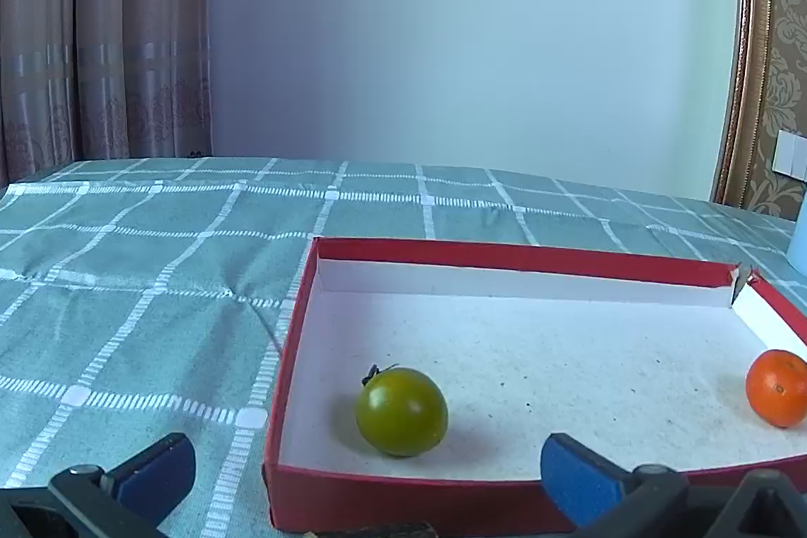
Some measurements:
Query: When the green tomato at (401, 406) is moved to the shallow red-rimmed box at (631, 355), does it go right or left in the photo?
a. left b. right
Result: b.
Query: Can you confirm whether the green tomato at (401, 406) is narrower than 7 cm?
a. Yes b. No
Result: a.
